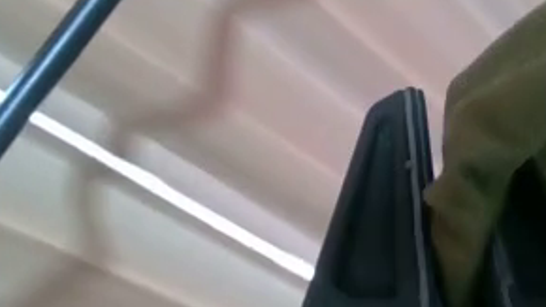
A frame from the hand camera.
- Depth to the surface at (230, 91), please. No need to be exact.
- 721 mm
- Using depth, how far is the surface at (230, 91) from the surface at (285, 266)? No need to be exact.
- 217 mm
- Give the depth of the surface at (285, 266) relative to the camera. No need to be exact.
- 756 mm
